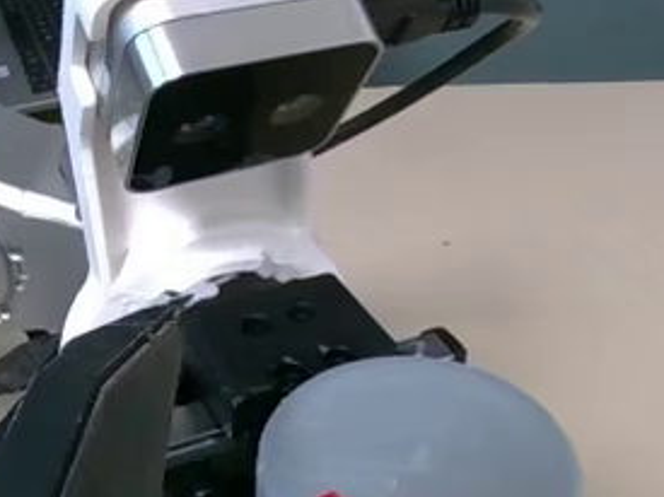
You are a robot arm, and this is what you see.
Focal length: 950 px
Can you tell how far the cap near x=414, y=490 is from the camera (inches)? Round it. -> 5 inches
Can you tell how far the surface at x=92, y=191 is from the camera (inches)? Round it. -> 7 inches
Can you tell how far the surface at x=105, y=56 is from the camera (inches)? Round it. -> 6 inches
